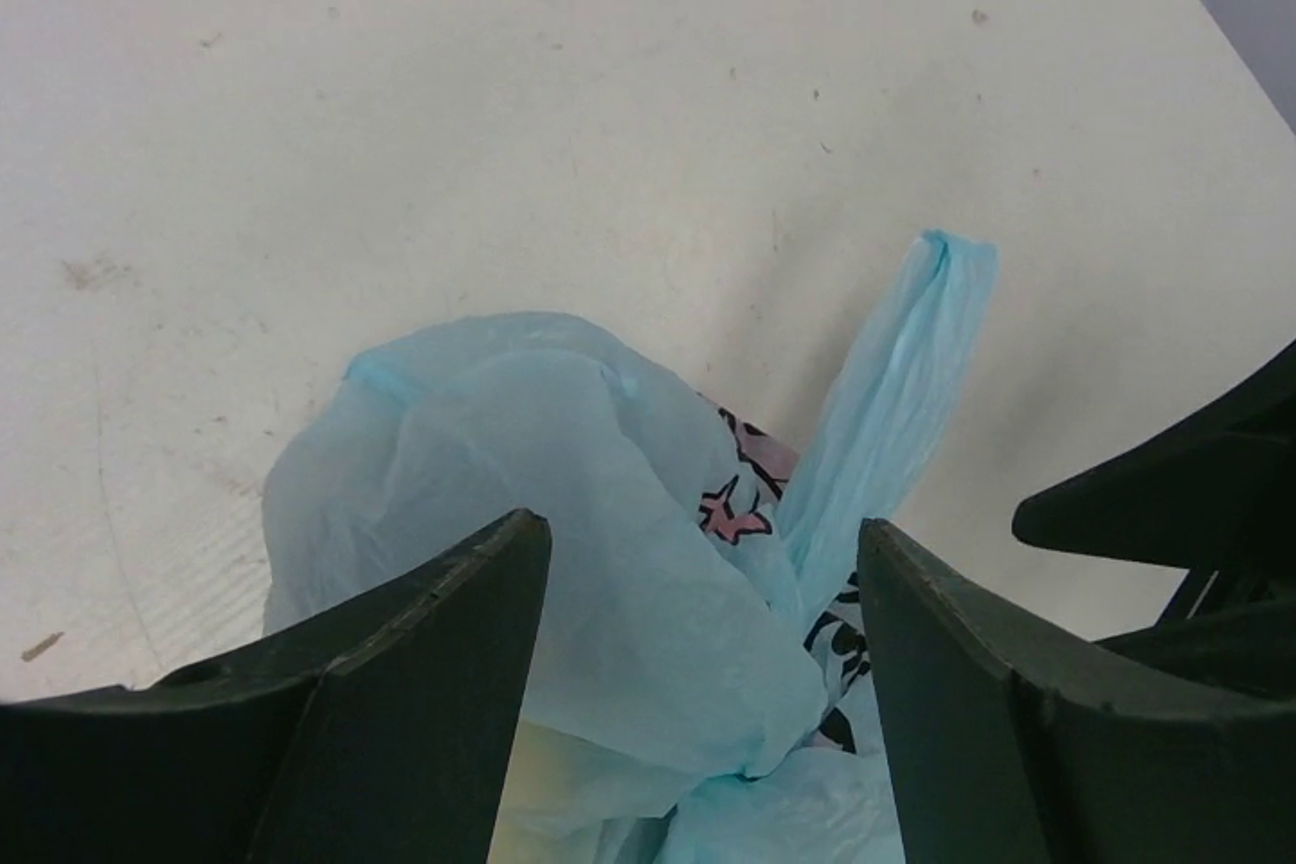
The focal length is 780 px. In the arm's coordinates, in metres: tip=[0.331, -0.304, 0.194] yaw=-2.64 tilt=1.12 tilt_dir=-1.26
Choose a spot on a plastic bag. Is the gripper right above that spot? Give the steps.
Plastic bag: at (647, 675)
Where the gripper would land: (635, 544)
Offset right in the picture ≈ 0.006 m
Offset up in the picture ≈ -0.032 m
Picture right, in the arm's axes = (cos(yaw), sin(yaw)) = (cos(-2.64), sin(-2.64)) = (-0.877, -0.481)
Picture up, in the arm's axes = (-sin(yaw), cos(yaw)) = (0.481, -0.877)
Move = offset right * picture right + offset up * picture up = 0.006 * (-0.877, -0.481) + (-0.032) * (0.481, -0.877) = (-0.021, 0.025) m
Target = tip + move = (0.331, -0.304) + (-0.021, 0.025) = (0.310, -0.279) m
Length of the move = sqrt((-0.021)^2 + 0.025^2) = 0.033 m
Lined up (within 0.02 m)? 0.033 >= 0.02, so no
